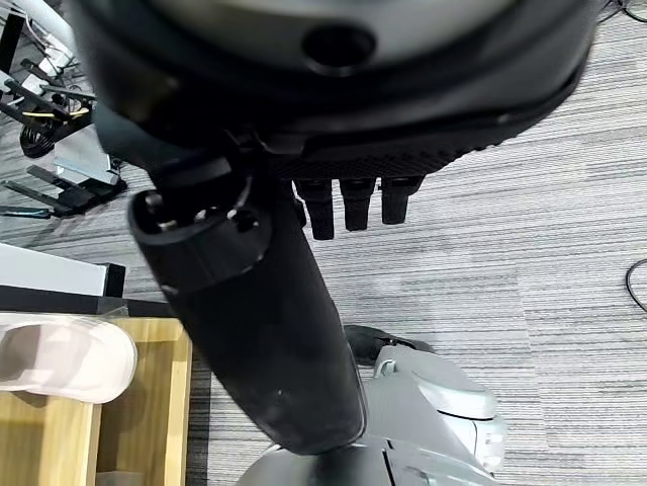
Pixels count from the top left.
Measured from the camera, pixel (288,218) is 7.3cm away.
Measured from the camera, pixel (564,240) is 56.4cm away.
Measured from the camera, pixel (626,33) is 61.9cm away.
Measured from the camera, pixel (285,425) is 9.7cm away.
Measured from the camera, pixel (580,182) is 57.9cm away.
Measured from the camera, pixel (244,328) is 7.4cm away.
